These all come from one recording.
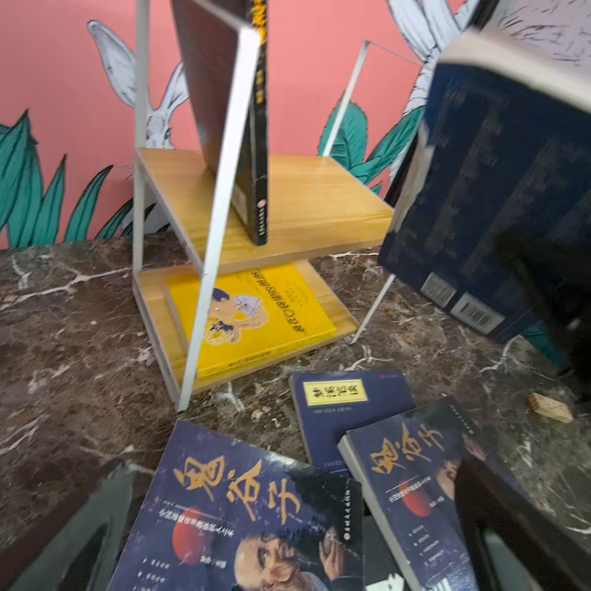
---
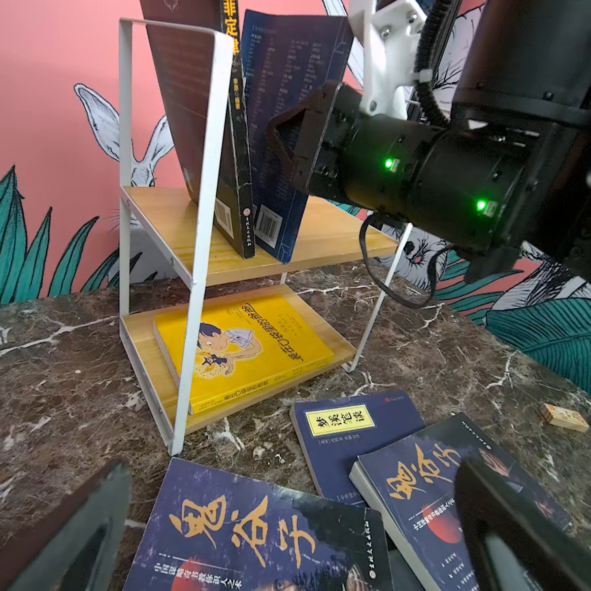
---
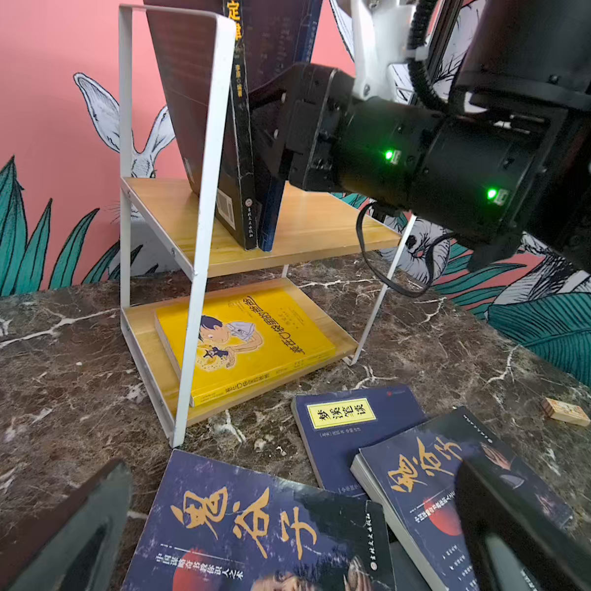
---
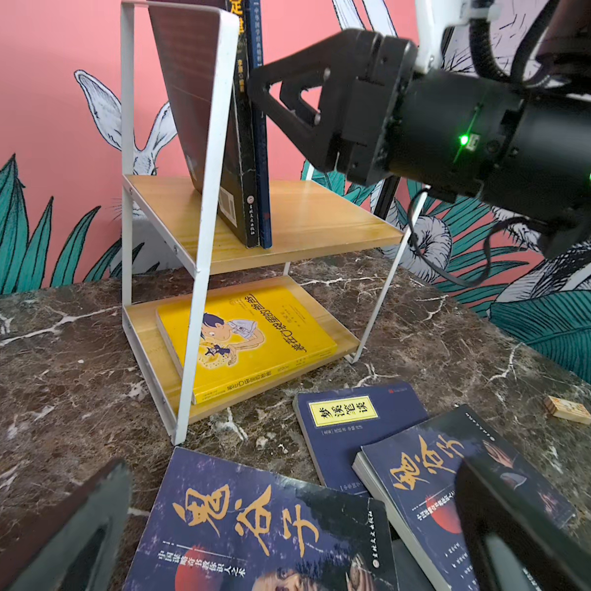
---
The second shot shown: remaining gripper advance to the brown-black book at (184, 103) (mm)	253
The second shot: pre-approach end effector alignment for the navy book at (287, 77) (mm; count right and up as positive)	+2, +108
